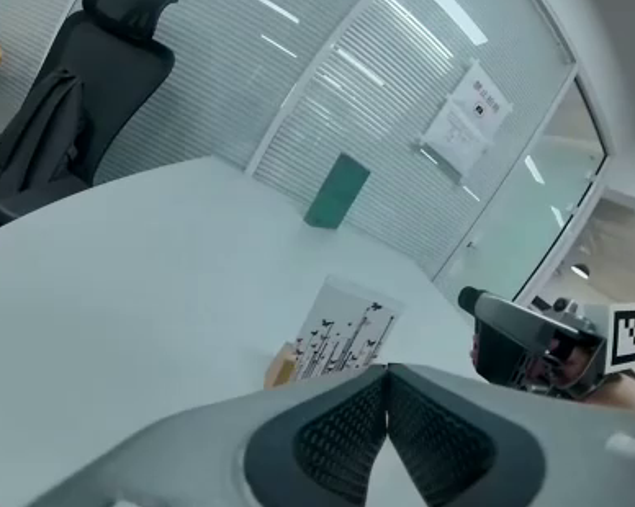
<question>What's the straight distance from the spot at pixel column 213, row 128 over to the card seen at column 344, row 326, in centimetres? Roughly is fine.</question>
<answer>97</answer>
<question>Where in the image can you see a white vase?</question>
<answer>No white vase visible.</answer>
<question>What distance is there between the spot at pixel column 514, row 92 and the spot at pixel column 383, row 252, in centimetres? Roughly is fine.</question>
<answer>112</answer>
